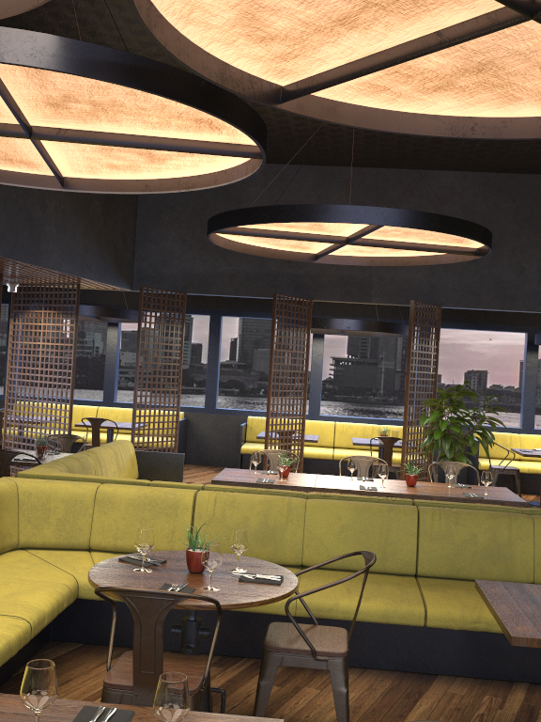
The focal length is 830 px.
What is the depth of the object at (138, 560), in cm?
421.7
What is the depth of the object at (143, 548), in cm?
404.4
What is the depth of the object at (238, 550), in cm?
416.0
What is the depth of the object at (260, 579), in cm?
401.4
